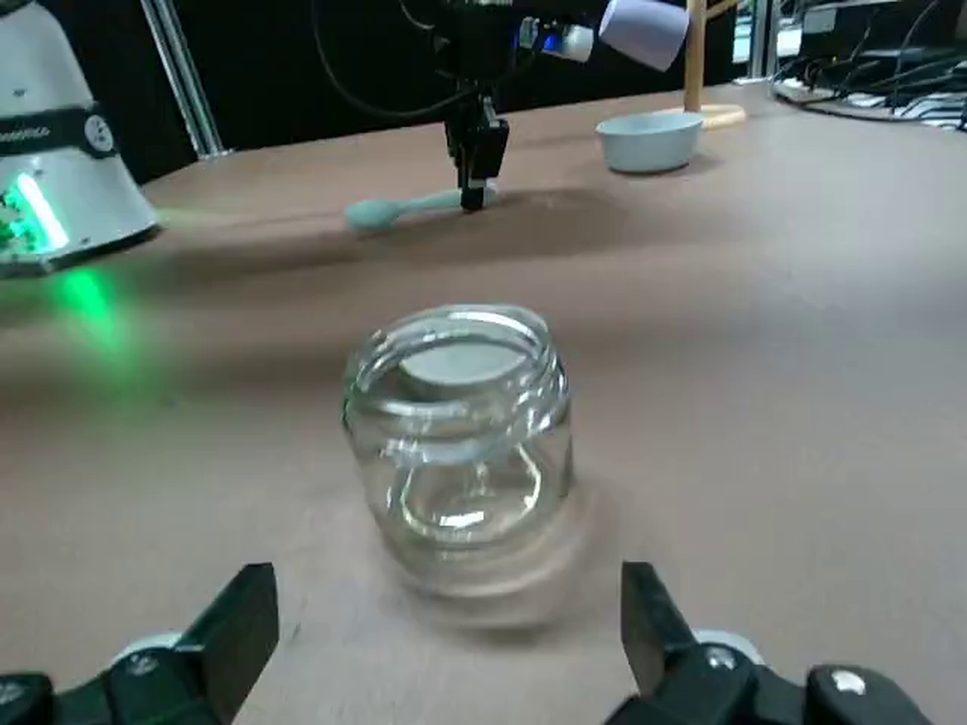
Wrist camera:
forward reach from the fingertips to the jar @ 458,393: 5.3cm
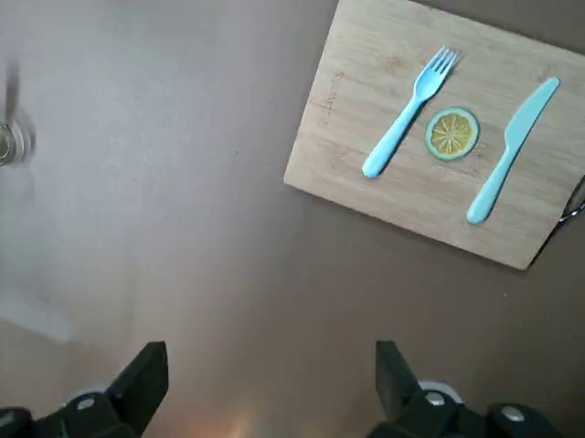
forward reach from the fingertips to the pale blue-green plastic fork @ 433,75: 26.5cm
